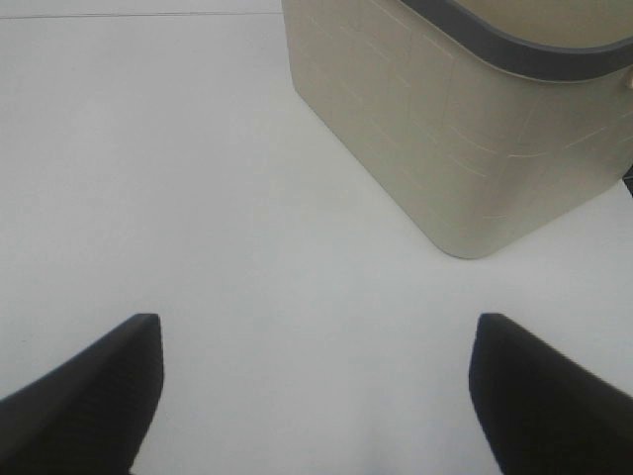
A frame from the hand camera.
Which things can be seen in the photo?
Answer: A beige bin with a dark rim, a white table and two dark gripper fingers.
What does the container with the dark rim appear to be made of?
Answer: Probably plastic
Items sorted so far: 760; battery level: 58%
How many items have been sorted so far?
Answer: 760 items
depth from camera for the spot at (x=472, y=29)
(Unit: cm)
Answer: 27.2 centimeters
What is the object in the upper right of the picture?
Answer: A beige bin
